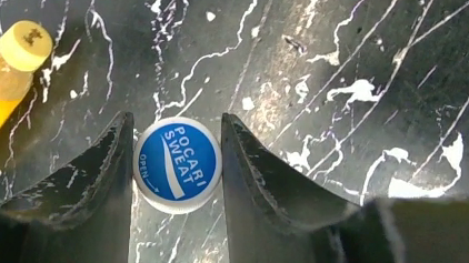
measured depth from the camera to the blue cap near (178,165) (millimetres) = 119
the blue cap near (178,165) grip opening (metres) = 0.02
